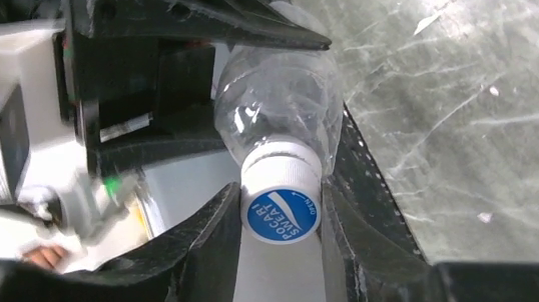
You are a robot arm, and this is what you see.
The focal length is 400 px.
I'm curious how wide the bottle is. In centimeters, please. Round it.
The bottle: about 5 cm.
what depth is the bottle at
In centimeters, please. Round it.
Looks like 17 cm.
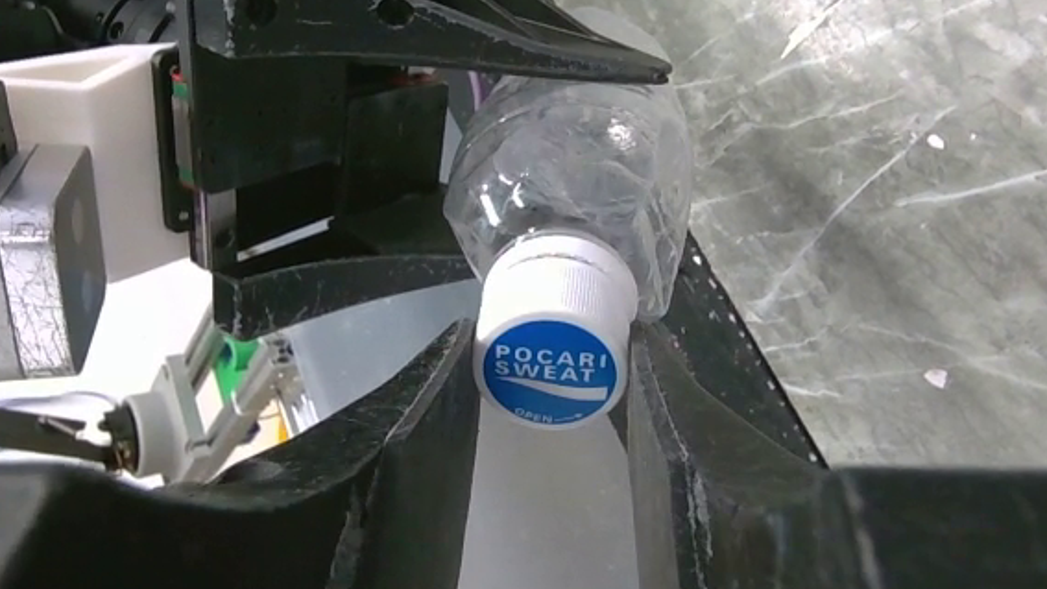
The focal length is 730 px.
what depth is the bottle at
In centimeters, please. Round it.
Looks like 17 cm.
